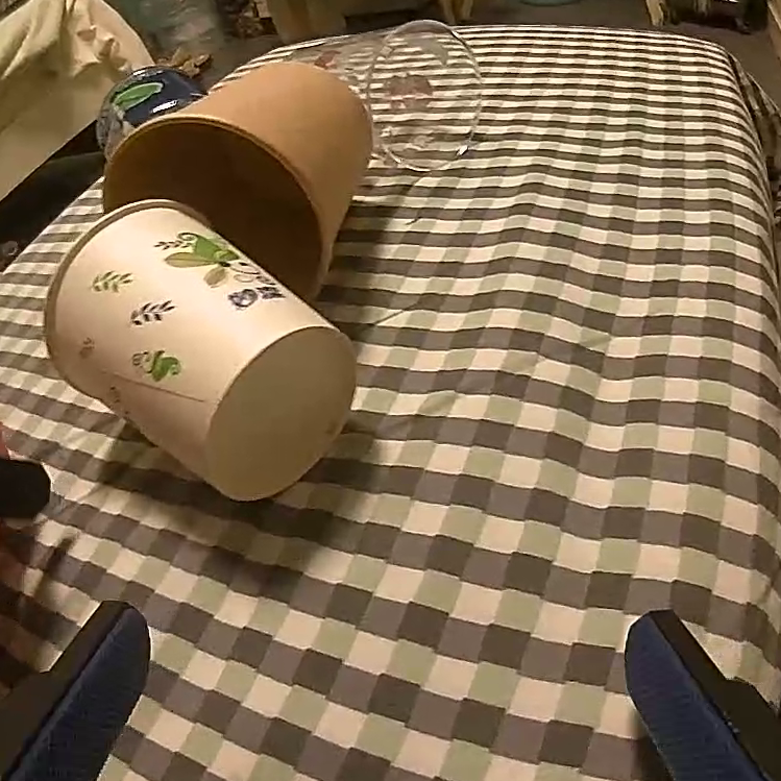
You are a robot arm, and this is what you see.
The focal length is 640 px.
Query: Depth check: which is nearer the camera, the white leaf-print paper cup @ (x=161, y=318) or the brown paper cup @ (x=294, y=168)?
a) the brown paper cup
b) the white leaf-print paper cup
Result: b)
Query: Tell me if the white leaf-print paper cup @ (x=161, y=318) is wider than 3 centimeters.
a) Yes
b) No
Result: a)
